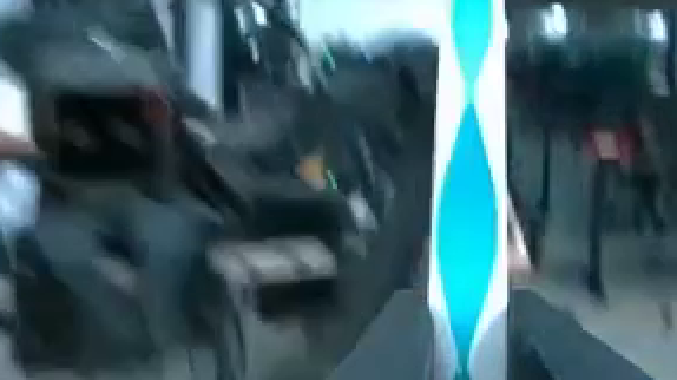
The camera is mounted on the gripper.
Tell me how far into the scene the spot at (631, 149) sits, measured from the camera. Report lengths in m.
=> Estimated at 4.00 m.
Tell me the distance between the camera and the light-blue plastic handle at (468, 232). Report lengths in m.
=> Looks like 0.10 m.
Depth check: is the spot at (458, 312) in front of the spot at (600, 267) from the camera's point of view? True or false?
=> true
Could you tell me how far apart the light-blue plastic handle at (468, 232) and the spot at (631, 149) really are (m)?
=> It comes to 4.20 m.
What depth would a depth sensor at the camera report for the spot at (546, 234) (m)?
=> About 4.11 m from the camera.
